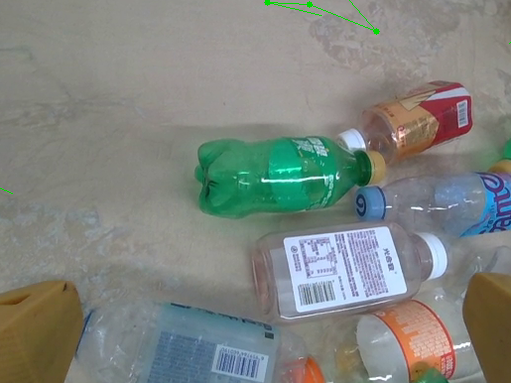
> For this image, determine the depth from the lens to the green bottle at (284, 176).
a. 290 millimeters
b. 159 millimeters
a.
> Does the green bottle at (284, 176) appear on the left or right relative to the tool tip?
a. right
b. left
a.
